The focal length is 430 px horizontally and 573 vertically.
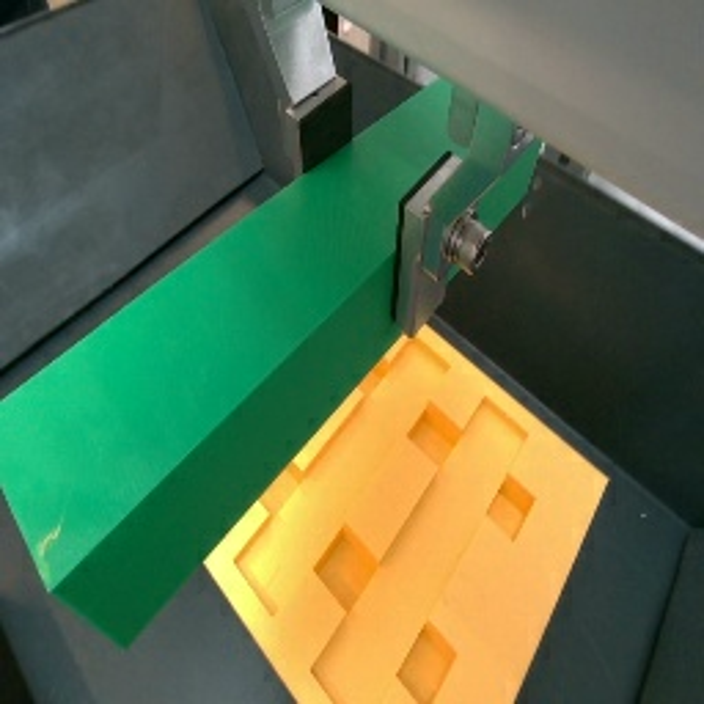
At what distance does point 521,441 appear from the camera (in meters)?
0.34

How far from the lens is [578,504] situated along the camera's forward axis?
1.009ft

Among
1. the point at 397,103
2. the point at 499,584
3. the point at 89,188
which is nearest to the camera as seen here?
the point at 499,584

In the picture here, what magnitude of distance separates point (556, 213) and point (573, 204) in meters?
0.01

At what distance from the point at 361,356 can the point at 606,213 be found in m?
0.27

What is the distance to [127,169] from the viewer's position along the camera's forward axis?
476mm

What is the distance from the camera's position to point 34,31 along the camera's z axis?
17.14 inches

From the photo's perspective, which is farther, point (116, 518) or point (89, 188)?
point (89, 188)

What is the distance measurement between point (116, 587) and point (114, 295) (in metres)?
0.44

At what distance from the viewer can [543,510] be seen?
306mm

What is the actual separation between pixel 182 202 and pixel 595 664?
0.52 m

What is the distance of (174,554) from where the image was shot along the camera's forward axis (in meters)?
0.10

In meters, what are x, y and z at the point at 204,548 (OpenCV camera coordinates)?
(-0.034, 0.036, 0.105)

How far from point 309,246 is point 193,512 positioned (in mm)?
60

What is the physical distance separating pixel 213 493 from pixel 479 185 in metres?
0.09

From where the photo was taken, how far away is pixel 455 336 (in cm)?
44.7

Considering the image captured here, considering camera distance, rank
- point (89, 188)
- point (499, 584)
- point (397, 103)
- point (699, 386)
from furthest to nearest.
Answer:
point (89, 188)
point (397, 103)
point (699, 386)
point (499, 584)

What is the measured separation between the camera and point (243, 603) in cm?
27.4

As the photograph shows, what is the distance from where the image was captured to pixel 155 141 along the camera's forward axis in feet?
1.61

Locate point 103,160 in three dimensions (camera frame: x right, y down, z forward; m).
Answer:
(-0.262, -0.156, 0.463)

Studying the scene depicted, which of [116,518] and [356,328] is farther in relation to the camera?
[356,328]

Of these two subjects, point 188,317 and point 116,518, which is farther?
point 188,317

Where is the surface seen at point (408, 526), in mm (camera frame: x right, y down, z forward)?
(46, 95, 308)
